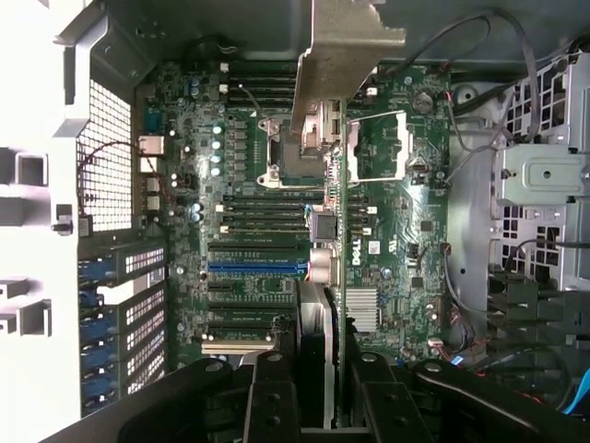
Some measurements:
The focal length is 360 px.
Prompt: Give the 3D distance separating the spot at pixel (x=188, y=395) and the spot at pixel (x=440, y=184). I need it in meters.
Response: Around 0.331m, point to point.

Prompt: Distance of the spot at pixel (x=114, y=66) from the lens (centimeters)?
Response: The depth is 27.3cm.

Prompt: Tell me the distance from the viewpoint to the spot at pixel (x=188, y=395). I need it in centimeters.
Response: It's 9.0cm away.

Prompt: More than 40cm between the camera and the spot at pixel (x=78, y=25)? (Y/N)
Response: N.

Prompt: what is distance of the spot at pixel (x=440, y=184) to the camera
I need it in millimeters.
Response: I'd estimate 360mm.

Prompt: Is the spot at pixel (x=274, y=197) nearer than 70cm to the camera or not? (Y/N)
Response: Y.

